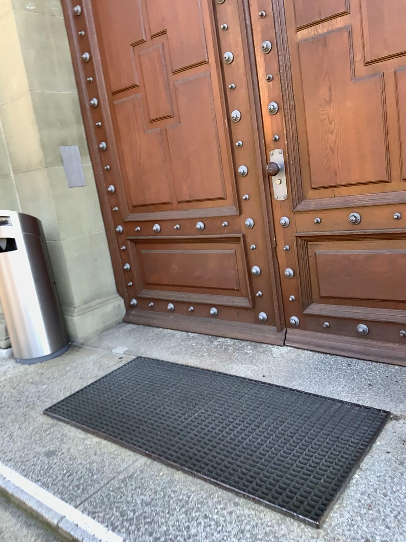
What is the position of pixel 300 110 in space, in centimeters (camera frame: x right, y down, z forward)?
(50, -79, 231)

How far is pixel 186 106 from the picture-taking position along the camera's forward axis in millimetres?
2752

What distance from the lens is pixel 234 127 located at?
8.45ft

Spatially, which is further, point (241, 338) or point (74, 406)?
point (241, 338)

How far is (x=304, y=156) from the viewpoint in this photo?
2.37 metres

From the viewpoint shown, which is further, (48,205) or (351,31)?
(48,205)

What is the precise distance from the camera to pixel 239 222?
8.97ft

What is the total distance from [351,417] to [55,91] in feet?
9.18

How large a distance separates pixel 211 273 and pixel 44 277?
1165mm

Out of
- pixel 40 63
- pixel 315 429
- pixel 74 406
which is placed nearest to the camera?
pixel 315 429

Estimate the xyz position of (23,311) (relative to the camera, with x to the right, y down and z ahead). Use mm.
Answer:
(-1181, 305, 2992)

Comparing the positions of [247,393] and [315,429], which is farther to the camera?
[247,393]

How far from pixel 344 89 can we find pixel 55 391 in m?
2.23

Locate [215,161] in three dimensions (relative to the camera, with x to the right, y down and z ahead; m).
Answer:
(0.08, -0.62, 2.72)

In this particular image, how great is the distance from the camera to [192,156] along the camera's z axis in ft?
9.27

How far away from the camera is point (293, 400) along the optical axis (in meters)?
2.08

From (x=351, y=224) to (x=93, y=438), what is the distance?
1614 millimetres

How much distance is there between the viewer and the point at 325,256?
7.99ft

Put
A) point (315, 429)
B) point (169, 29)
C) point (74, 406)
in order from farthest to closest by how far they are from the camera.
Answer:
point (169, 29) → point (74, 406) → point (315, 429)

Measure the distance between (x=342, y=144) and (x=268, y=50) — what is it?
62 centimetres

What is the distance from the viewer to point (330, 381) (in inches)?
86.3

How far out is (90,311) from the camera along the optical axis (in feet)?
11.2

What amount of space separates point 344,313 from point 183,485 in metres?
1.27
